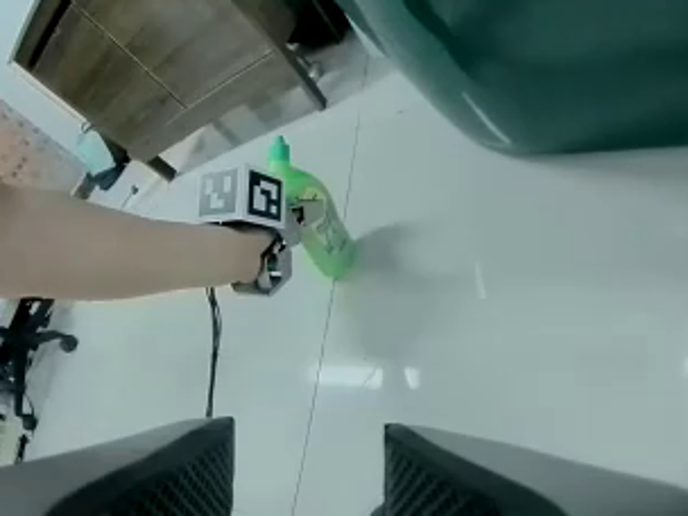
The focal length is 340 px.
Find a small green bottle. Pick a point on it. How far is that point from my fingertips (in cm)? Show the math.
Where the fingertips would meet: at (293, 419), depth ≈ 10.7 cm
Small green bottle: at (327, 236), depth ≈ 50.6 cm
Ahead = object depth - fingertip depth = 50.6 - 10.7 = 39.9 cm
Right of the fingertips ≈ 2.6 cm
Down from the fingertips ≈ -8.6 cm
Straight-line distance = √(ahead² + right² + down²) = √(39.9² + 2.6² + (-8.6)²) = 40.9 cm
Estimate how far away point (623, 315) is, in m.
0.31
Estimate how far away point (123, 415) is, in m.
0.74
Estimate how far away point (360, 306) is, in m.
0.52
